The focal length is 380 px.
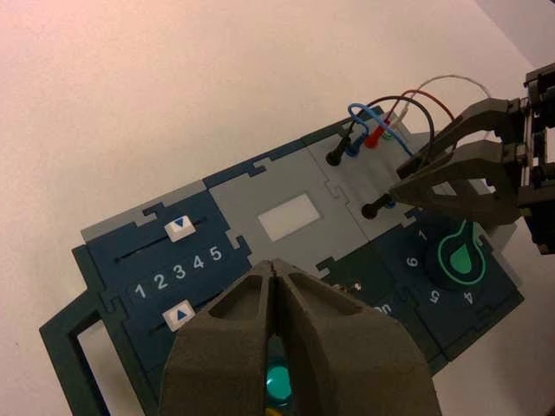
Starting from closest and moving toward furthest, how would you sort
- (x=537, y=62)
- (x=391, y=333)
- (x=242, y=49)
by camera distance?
1. (x=391, y=333)
2. (x=242, y=49)
3. (x=537, y=62)

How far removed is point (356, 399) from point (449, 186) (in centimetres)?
24.5

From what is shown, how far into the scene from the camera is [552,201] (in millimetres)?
185

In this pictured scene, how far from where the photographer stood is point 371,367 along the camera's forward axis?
7.1cm

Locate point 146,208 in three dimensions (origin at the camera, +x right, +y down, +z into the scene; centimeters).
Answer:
(-10.1, 0.0, 28.1)

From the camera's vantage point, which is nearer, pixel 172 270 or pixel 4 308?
pixel 172 270

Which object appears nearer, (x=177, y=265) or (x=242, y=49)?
(x=177, y=265)

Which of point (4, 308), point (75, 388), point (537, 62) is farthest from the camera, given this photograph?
point (537, 62)

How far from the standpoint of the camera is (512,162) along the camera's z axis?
0.716 ft

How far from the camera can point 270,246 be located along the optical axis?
29.7 centimetres

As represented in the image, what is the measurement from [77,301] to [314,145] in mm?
230

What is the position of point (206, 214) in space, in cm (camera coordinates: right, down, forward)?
(-5.6, 0.5, 29.2)

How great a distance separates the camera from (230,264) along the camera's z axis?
28.2cm

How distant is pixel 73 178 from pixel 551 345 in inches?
21.35

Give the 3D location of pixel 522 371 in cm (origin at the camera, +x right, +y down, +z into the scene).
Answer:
(25.7, 17.3, 41.4)

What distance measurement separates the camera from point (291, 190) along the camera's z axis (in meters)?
0.321

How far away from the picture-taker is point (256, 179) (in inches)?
12.43

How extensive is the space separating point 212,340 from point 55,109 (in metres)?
0.404

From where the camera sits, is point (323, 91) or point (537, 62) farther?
point (537, 62)

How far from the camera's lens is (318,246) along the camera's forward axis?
0.309 m

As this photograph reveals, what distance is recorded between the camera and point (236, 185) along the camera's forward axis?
12.16 inches

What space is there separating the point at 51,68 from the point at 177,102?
0.476 ft

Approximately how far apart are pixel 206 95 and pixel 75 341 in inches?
11.98
